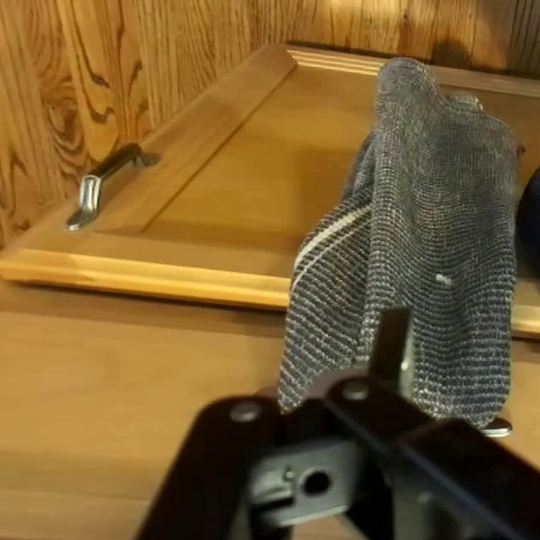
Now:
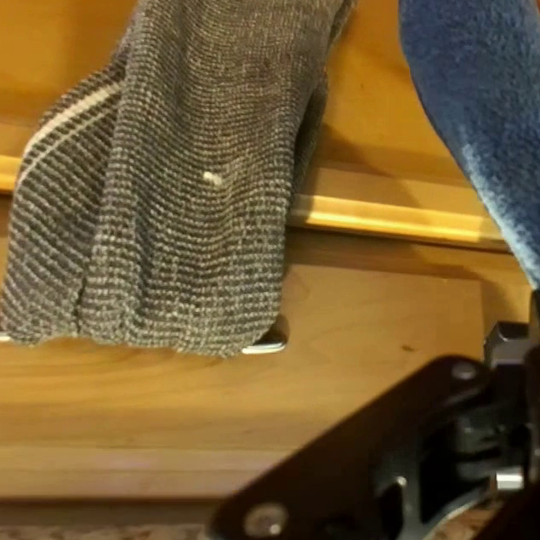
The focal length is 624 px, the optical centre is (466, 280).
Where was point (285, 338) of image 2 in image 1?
[510, 426]
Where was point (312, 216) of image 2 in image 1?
[512, 322]
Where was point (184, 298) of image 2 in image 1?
[433, 377]
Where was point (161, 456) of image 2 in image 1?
hidden
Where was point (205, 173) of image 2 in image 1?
[437, 275]
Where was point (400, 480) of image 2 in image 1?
on the gripper
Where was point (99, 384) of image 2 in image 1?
hidden
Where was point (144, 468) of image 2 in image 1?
hidden
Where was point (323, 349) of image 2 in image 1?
out of view
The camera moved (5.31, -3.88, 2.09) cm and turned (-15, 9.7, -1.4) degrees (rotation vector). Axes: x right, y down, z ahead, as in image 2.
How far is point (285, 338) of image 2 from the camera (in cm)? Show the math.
Match in image 1: (510, 426)
Lens distortion: small
Without the rotation = (510, 426) rotated by (15, -9.7, 1.4) degrees = (402, 260)
Disparity in x = 402 - 285 = 117 px
Pixels from centre = 402 - 466 = -64 px
Depth = (focal length · move right - pixels from centre · move ahead) / disparity = (624 · 5.31 - (-64) · 2.09) / 117 = (3313.44 - (-133.76)) / 117 = 3447.2 / 117 = 29.5 cm
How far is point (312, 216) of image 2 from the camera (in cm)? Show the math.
Match in image 1: (512, 322)
Lens distortion: small
Without the rotation = (512, 322) rotated by (15, -9.7, 1.4) degrees = (406, 156)
Disparity in x = 406 - 312 = 94 px
Pixels from centre = 406 - 466 = -60 px
Depth = (focal length · move right - pixels from centre · move ahead) / disparity = (624 · 5.31 - (-60) · 2.09) / 94 = (3313.44 - (-125.4)) / 94 = 3438.84 / 94 = 36.6 cm
